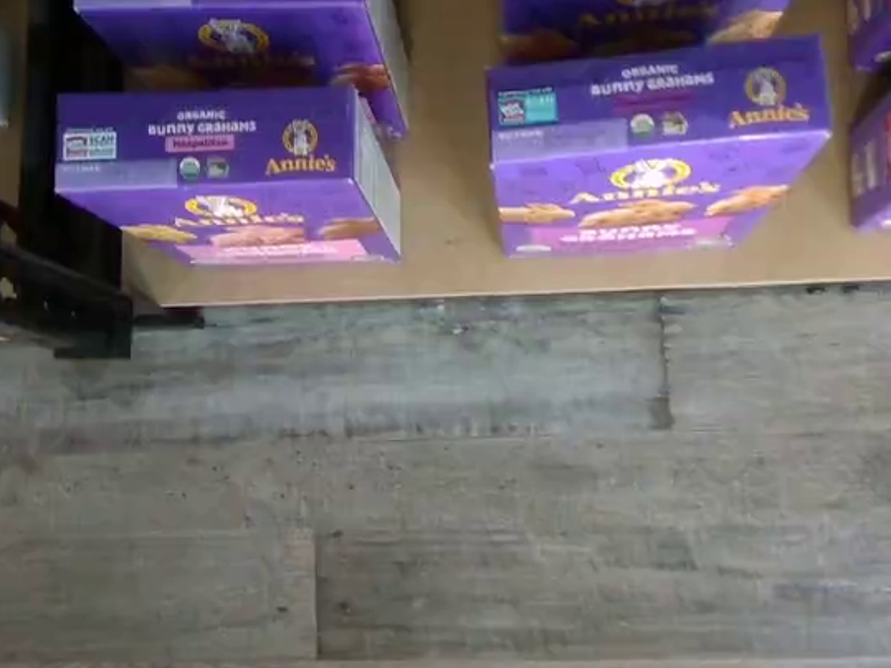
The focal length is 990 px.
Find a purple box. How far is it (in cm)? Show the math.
Pixel: (653, 151)
Opposite edges: (493, 169), (829, 134)
Apparent span = sqrt((829 - 493)^2 + (169 - 134)^2) = 338 px
Real span: about 13.7 cm
Depth = focal length * real span / apparent span = 990 * 13.7 / 338 = 40.1 cm
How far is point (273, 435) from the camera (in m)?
0.695
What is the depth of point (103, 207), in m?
0.480
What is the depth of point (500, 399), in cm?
67.4
